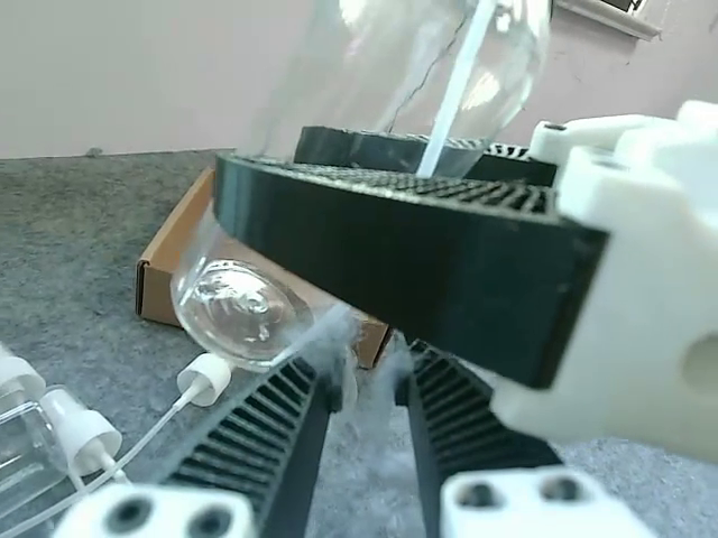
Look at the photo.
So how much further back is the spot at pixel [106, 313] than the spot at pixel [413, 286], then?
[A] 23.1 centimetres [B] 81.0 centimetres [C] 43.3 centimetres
A
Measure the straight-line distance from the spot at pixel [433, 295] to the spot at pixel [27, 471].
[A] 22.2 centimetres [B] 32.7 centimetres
A
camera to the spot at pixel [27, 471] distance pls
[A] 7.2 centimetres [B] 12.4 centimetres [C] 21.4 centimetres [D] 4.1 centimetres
C
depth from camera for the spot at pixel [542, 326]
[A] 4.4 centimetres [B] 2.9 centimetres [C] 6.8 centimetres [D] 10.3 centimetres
C
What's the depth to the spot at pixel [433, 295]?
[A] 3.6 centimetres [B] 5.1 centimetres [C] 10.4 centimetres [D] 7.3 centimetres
D
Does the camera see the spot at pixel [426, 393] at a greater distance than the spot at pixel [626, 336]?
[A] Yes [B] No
A
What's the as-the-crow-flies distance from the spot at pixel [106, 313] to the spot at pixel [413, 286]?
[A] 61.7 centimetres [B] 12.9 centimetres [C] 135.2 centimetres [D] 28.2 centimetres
D
